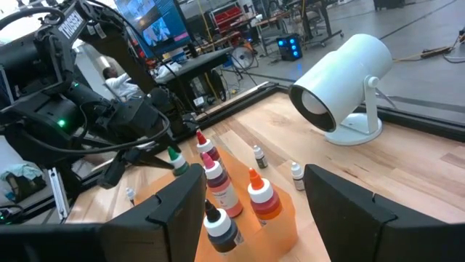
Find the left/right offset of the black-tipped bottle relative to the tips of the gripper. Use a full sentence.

Lining my fingers up with the black-tipped bottle takes a sideways move of 0.8 in to the left.

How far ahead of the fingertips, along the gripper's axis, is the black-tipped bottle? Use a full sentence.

Counting only the direction the gripper points, the black-tipped bottle is ahead of the jaw tips by 4.0 in.

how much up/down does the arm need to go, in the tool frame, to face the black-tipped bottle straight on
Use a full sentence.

In tool coordinates, the vertical delta from the gripper's pointing axis to the black-tipped bottle is 5.4 in down.

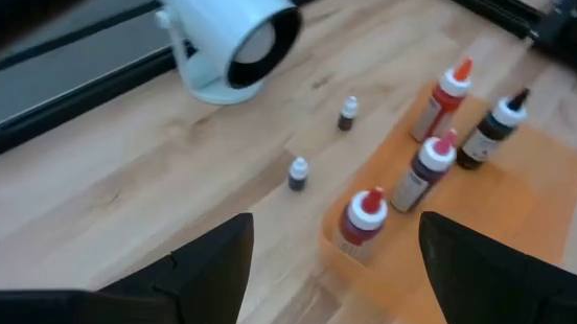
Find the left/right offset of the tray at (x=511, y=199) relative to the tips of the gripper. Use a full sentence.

Lining my fingers up with the tray takes a sideways move of 9.1 in to the right.

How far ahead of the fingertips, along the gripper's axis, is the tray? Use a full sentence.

Counting only the direction the gripper points, the tray is ahead of the jaw tips by 10.7 in.

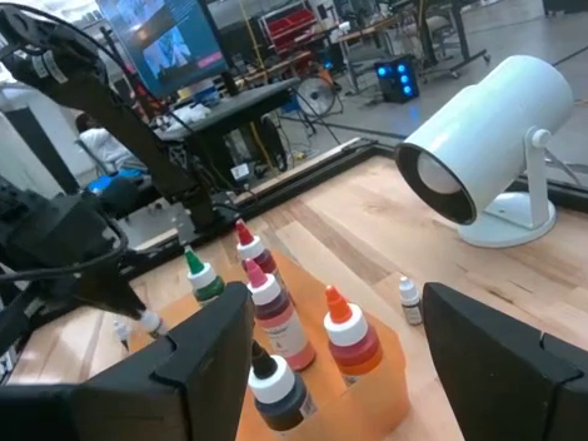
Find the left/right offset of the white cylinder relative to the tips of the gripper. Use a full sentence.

Lining my fingers up with the white cylinder takes a sideways move of 5.8 in to the right.

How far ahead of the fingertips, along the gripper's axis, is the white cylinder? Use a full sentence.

Counting only the direction the gripper points, the white cylinder is ahead of the jaw tips by 11.2 in.

